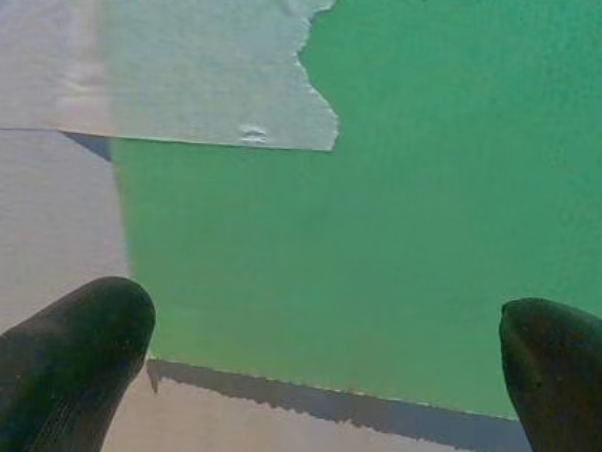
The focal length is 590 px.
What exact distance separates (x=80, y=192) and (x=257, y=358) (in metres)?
0.086

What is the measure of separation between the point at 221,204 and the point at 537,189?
3.64 inches

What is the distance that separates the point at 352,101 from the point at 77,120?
8.5 centimetres

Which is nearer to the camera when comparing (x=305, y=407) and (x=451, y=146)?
(x=451, y=146)

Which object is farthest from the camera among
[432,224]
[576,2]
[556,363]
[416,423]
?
[416,423]

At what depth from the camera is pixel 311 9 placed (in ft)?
0.505

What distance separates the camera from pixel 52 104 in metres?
0.181

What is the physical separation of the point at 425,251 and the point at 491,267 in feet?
0.067

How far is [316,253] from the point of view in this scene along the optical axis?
0.188m

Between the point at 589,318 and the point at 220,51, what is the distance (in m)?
0.116

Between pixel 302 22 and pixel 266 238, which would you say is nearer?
pixel 302 22

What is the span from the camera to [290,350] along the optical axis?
20.9cm

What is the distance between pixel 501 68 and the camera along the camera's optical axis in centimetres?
15.5

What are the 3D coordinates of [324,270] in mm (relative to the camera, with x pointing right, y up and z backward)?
(7, -15, -190)

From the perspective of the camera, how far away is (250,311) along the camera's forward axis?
0.665ft

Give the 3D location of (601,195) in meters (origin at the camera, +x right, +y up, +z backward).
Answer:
(0.083, 0.008, -0.167)

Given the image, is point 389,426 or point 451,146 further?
point 389,426

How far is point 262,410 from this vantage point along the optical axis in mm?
232

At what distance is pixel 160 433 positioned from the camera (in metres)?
0.249

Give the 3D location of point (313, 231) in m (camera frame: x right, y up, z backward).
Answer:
(0.004, -0.002, -0.184)

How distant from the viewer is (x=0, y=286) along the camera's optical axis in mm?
223

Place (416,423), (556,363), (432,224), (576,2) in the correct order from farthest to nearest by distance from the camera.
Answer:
(416,423) > (432,224) > (576,2) > (556,363)
